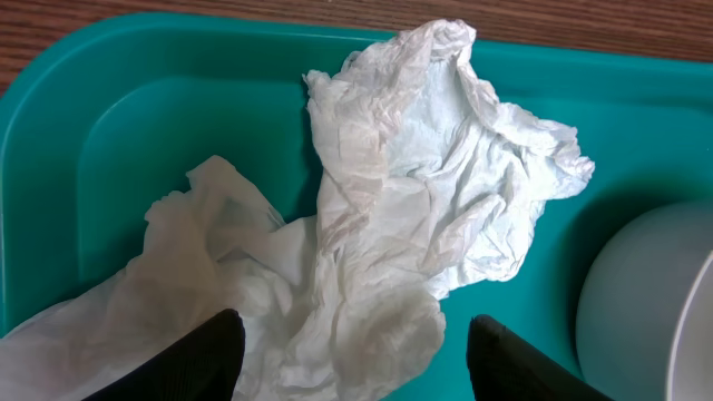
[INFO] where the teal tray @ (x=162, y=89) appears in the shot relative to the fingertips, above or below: Above.
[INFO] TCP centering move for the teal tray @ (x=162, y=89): Left 6.3 cm, up 5.3 cm.
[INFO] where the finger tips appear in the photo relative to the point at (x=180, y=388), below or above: Above.
